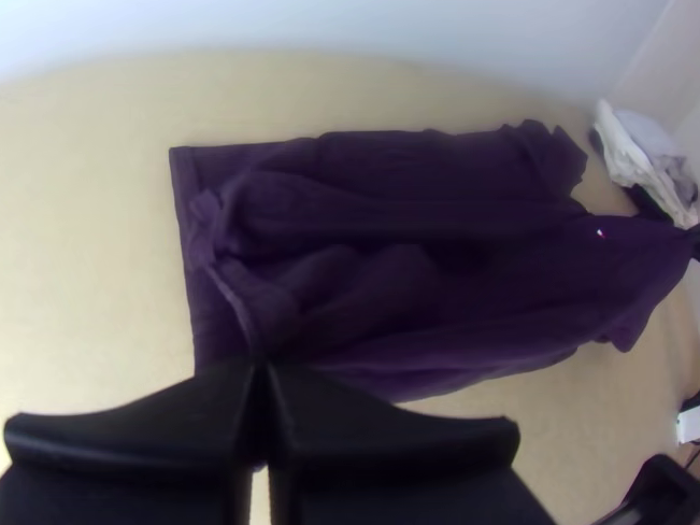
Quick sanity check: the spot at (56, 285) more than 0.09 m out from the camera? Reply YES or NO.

YES

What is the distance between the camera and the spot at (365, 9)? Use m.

0.494 m

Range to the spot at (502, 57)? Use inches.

25.6 in

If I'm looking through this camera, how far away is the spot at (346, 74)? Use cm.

42.9 cm

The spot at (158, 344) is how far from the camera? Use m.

0.215 m

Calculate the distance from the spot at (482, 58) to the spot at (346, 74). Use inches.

15.6 in

